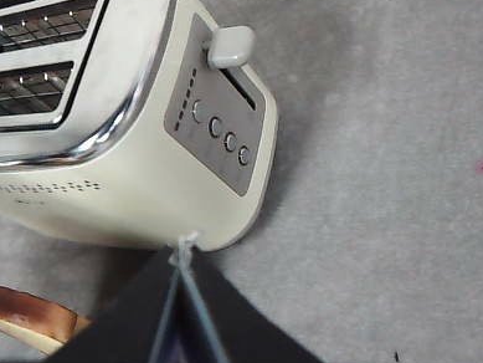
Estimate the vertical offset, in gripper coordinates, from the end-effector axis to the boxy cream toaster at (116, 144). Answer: 3.5cm down.
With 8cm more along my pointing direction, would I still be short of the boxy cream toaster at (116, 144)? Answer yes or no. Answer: Yes.
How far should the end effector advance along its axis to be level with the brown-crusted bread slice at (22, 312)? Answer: Around 16.8cm.
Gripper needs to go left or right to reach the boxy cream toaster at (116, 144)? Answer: Left.
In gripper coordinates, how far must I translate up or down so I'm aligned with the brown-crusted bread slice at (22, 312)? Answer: 14.5cm down.
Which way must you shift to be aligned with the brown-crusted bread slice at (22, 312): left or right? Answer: Left.
